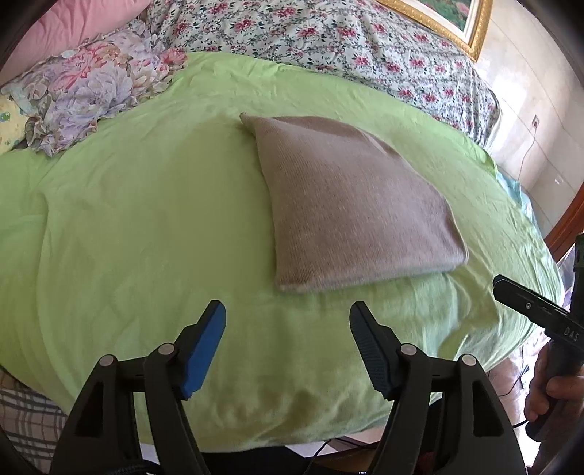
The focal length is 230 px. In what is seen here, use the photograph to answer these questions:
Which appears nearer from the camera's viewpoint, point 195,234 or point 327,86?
point 195,234

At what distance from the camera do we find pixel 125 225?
0.17m

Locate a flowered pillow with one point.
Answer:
(91,87)

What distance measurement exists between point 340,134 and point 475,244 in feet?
0.92

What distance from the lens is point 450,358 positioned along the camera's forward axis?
167 millimetres

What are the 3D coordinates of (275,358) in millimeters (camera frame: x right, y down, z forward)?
(-9, 78, 144)

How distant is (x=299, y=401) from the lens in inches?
5.07

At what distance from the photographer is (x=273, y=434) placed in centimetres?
11.2

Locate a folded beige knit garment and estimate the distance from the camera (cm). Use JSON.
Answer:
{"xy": [347, 204], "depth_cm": 17.4}

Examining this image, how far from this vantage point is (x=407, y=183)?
0.23 metres

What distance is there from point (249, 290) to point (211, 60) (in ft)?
1.96

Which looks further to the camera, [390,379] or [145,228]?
[145,228]

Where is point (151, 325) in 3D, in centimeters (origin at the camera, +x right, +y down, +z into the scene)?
(-9.8, 5.7, 13.3)

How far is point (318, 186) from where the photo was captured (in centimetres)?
17.6

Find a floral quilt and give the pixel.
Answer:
(328, 40)

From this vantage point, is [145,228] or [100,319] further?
[145,228]

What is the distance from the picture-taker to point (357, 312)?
103mm

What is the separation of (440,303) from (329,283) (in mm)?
152

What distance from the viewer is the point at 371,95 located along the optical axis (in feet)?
1.72

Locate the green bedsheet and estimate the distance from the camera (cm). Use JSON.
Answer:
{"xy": [127, 227], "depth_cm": 17.4}

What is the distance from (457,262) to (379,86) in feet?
1.93
